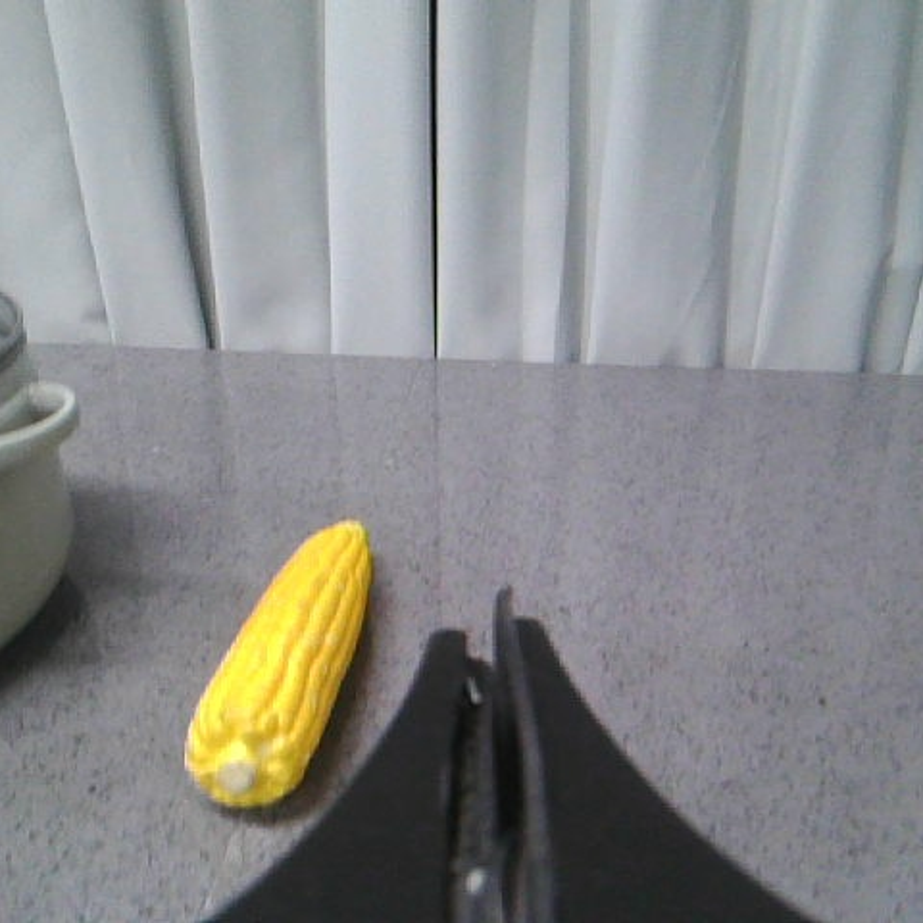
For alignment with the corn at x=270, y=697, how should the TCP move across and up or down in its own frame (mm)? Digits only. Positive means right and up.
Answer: (-78, -139)
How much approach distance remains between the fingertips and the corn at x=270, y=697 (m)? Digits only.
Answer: 0.194
